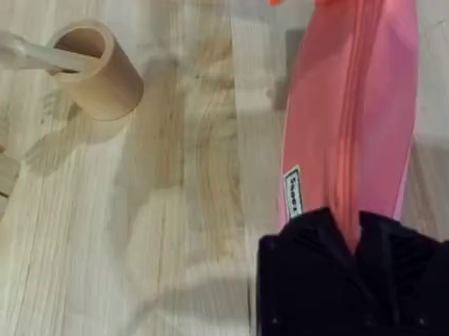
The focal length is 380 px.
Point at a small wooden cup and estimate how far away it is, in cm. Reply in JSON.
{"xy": [105, 88], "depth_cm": 29.9}
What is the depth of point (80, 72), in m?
0.293
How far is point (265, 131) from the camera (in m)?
0.310
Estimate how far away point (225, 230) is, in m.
0.285
